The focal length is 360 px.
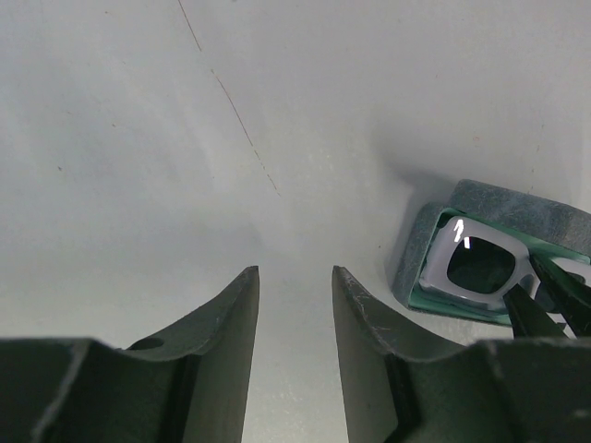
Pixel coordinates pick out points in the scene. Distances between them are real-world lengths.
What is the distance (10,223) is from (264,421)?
16.5 centimetres

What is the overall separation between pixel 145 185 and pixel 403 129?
137 millimetres

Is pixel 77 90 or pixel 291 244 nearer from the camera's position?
pixel 77 90

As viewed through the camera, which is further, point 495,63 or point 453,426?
point 495,63

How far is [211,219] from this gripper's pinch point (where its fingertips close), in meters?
0.050

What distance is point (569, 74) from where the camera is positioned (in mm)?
234

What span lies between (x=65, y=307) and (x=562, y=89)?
1.041ft

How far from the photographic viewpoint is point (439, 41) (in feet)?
0.634

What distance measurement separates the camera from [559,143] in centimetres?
24.5

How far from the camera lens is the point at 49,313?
6.16 inches

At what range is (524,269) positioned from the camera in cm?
22.2

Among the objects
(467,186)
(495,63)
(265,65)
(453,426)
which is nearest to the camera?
(453,426)

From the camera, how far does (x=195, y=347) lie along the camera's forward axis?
6.9 cm

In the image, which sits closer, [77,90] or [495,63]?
[77,90]

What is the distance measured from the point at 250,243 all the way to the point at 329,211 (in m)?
0.045

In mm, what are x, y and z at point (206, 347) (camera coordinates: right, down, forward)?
(-18, 24, 69)

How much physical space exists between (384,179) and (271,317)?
99 mm

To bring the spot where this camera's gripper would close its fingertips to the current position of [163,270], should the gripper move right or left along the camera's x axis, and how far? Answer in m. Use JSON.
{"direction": "left", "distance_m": 0.062}

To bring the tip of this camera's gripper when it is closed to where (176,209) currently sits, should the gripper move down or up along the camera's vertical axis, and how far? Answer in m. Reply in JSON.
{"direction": "up", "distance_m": 0.025}

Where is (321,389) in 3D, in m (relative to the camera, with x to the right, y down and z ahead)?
(0.015, 0.100, 0.220)

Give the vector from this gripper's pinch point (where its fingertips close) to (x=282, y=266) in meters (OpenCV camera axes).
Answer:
(-0.006, 0.004, 0.042)

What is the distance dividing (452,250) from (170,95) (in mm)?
166

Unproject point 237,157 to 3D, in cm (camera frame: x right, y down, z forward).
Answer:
(-2.8, -3.3, 17.1)

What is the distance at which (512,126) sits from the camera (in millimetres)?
227

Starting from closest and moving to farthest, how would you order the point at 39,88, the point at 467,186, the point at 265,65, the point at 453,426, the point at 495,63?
the point at 453,426 < the point at 39,88 < the point at 265,65 < the point at 467,186 < the point at 495,63

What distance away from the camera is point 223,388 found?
7.9 cm

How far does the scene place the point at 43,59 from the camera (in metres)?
0.135
